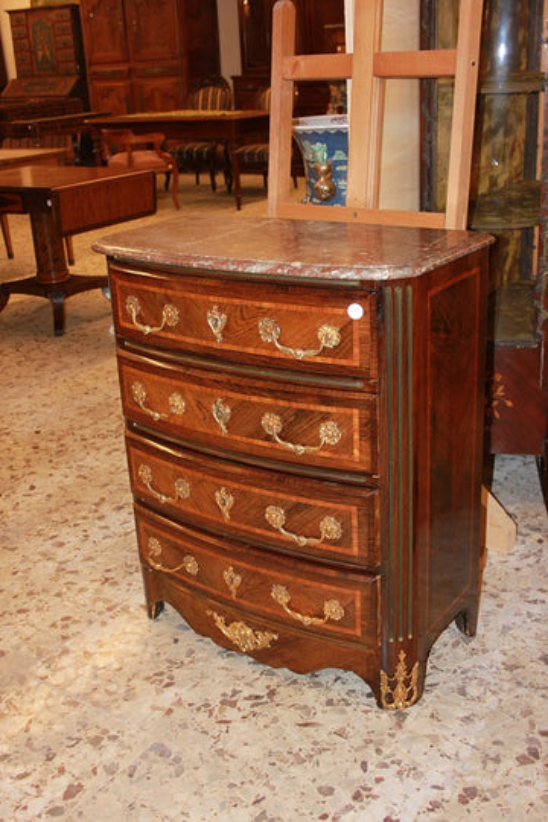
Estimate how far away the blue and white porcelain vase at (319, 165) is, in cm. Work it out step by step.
Edges: (321, 115), (321, 204)
Real size ≈ 25.6 cm
Apparent size = 204 - 115 = 89 px
Focal length ≈ 890 px
Distance from the camera = focal length * real size / apparent size = 890 * 25.6 / 89 = 256.0 cm
